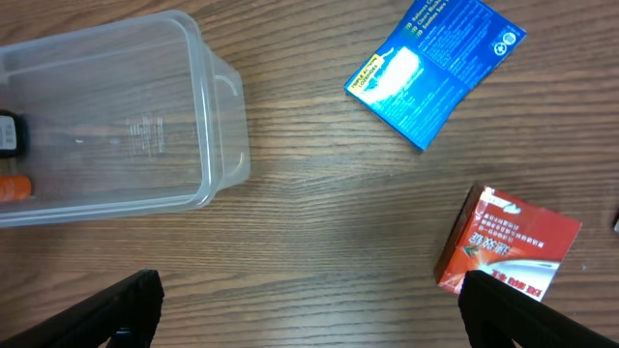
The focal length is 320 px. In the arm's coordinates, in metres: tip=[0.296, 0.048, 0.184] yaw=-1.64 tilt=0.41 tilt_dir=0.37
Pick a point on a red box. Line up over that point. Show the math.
Red box: at (513, 237)
Spot straight below the gripper: (346, 199)
Gap right in the picture ≈ 0.124 m
Gap up in the picture ≈ -0.019 m
Picture right, in the arm's axes = (cos(yaw), sin(yaw)) = (cos(-1.64), sin(-1.64)) = (-0.069, -0.998)
Picture up, in the arm's axes = (-sin(yaw), cos(yaw)) = (0.998, -0.069)
Move = gap right · picture right + gap up · picture up = 0.124 · (-0.069, -0.998) + (-0.019) · (0.998, -0.069) = (-0.028, -0.122) m
New position = tip + move = (0.296, 0.048) + (-0.028, -0.122) = (0.268, -0.074) m
Length of the move = √((-0.028)² + (-0.122)²) = 0.125 m
Already lined up (within 0.02 m)? 0.125 ≥ 0.02, so no
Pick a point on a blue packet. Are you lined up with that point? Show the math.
Blue packet: at (452, 40)
Spot straight below the gripper: (346, 199)
Gap right in the picture ≈ 0.078 m
Gap up in the picture ≈ 0.126 m
Picture right, in the arm's axes = (cos(yaw), sin(yaw)) = (cos(-1.64), sin(-1.64)) = (-0.069, -0.998)
Picture up, in the arm's axes = (-sin(yaw), cos(yaw)) = (0.998, -0.069)
Move = gap right · picture right + gap up · picture up = 0.078 · (-0.069, -0.998) + 0.126 · (0.998, -0.069) = (0.120, -0.087) m
New position = tip + move = (0.296, 0.048) + (0.120, -0.087) = (0.416, -0.039) m
Length of the move = √(0.120² + (-0.087)²) = 0.148 m
Lined up (within 0.02 m)? 0.148 ≥ 0.02, so no
